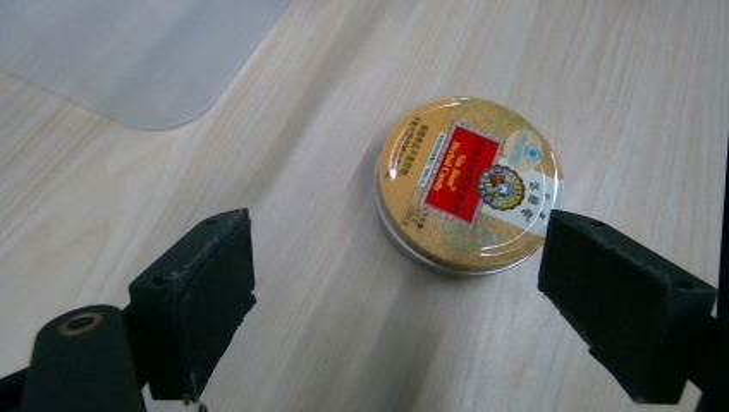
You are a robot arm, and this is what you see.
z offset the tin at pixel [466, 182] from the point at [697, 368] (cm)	7
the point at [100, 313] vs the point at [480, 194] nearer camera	point at [100, 313]
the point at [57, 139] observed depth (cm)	16
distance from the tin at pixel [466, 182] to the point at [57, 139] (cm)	17
